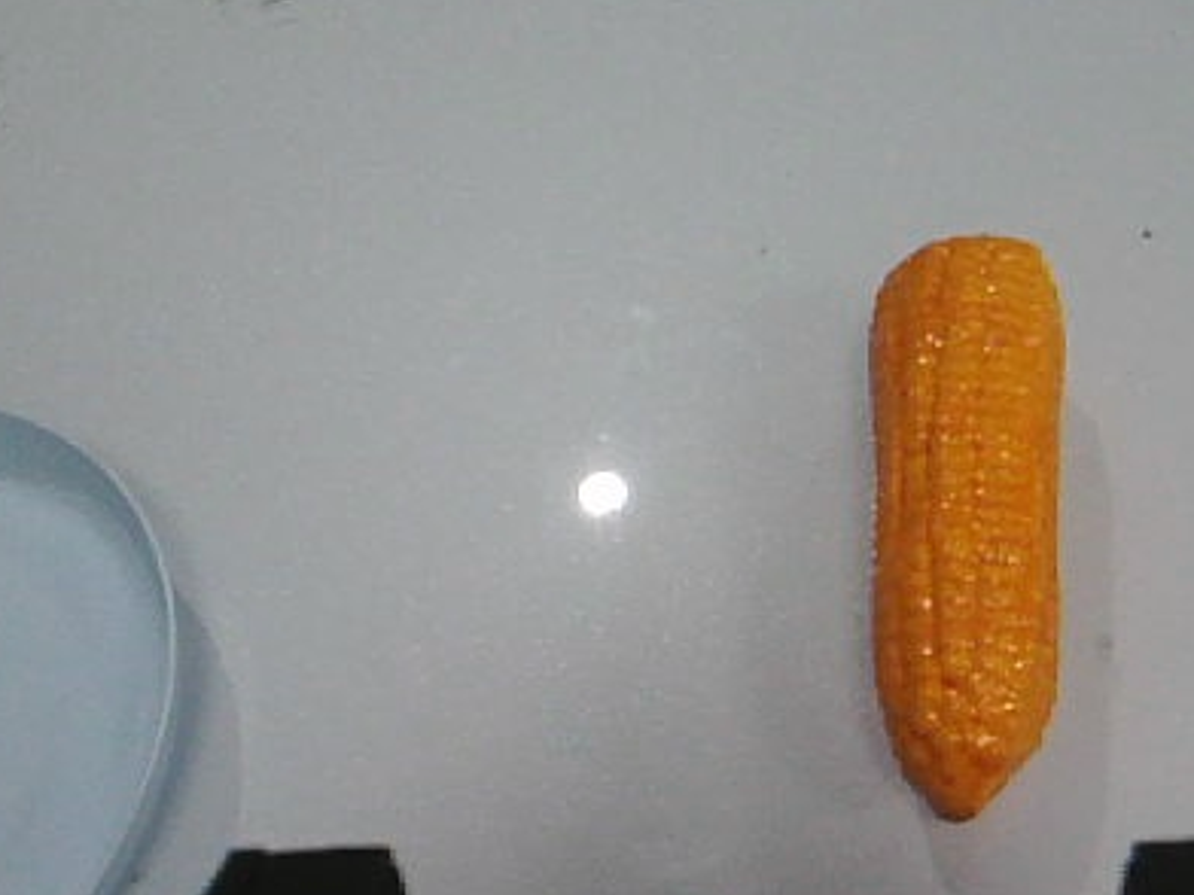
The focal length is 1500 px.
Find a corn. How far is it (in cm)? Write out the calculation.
Pixel: (970, 308)
Edge pixels: (968, 238), (968, 817)
Apparent size = 817 − 238 = 579 px
True size ≈ 13.0 cm
Depth = focal length × true size ÷ apparent size = 1500 × 13.0 ÷ 579 = 33.7 cm
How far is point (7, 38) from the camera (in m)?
0.479
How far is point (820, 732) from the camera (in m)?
0.336
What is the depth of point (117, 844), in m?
0.331
